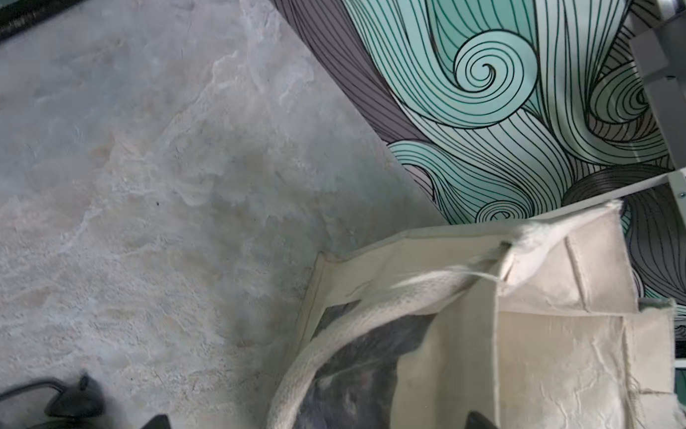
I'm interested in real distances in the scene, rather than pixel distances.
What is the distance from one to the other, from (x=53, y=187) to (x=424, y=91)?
1.741ft

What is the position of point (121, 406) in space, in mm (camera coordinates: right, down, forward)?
(-179, 145, 247)

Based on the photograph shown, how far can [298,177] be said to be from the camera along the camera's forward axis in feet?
1.514

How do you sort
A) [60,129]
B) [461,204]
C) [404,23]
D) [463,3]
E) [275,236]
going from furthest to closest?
[461,204] > [404,23] > [463,3] > [275,236] > [60,129]

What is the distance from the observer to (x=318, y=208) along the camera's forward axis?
47.1 cm

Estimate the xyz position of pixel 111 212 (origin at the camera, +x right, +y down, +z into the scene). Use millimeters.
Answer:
(-209, -1, 287)

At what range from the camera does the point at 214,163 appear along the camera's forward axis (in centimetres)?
37.6

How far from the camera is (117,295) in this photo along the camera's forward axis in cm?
26.9

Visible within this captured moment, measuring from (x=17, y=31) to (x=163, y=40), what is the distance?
129mm

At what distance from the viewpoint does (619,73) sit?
506 mm

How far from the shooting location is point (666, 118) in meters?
0.374

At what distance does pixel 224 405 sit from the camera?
0.988ft

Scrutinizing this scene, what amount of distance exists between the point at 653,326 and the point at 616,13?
1.264 ft

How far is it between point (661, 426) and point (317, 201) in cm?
38.8

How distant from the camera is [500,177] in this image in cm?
66.8

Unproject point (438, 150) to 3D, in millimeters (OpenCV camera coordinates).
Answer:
(179, -110, 662)

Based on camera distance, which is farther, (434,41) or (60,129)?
(434,41)

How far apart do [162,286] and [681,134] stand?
0.539 metres

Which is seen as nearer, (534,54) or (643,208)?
(534,54)

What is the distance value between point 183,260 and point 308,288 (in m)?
0.151

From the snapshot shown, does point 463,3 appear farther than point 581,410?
Yes

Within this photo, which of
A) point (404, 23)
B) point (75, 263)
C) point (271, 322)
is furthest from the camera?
point (404, 23)

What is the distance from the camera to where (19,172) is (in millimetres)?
250
